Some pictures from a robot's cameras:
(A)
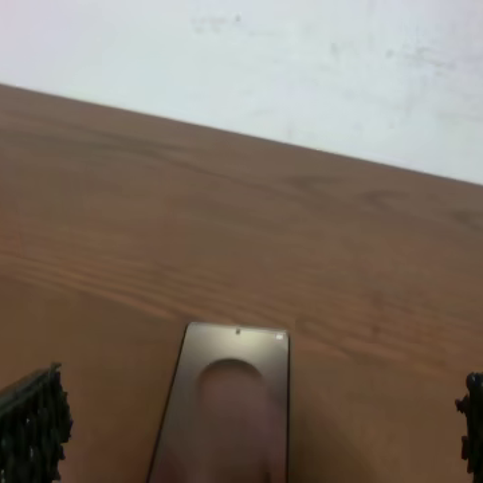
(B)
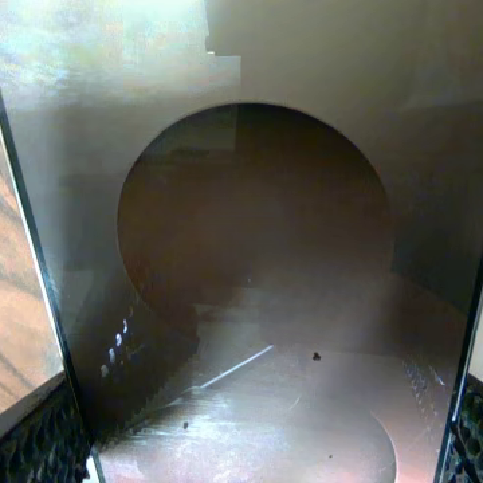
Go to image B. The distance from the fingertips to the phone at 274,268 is 3.4cm.
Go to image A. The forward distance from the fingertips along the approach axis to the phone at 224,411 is 13.1cm.
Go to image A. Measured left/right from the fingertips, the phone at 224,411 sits 3.3cm left.
